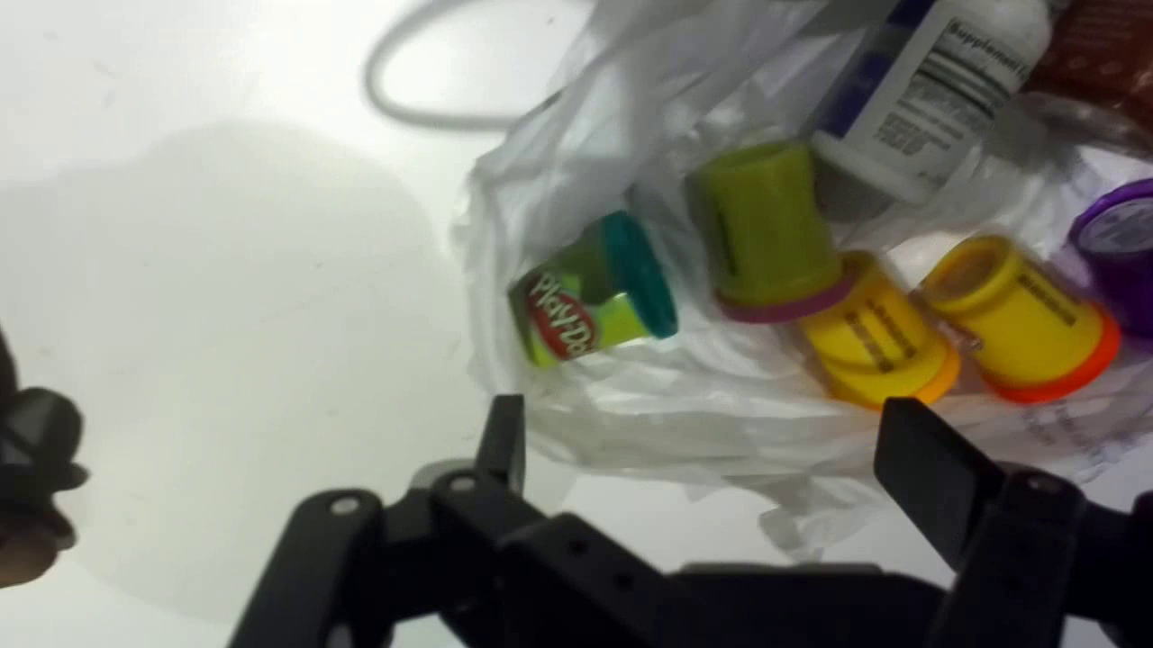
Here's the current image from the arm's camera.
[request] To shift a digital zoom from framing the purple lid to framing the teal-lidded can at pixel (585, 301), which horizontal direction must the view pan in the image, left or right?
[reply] left
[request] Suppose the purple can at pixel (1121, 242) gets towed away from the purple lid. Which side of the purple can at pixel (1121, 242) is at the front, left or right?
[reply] right
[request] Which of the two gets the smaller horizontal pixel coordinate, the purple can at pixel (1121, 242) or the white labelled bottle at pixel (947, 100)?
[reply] the white labelled bottle
